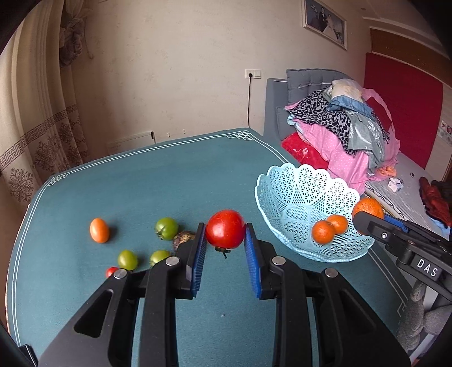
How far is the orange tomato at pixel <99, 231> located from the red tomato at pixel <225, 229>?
~9.3 inches
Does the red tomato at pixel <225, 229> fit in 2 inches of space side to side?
yes
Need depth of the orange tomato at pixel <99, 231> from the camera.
~8.7 inches
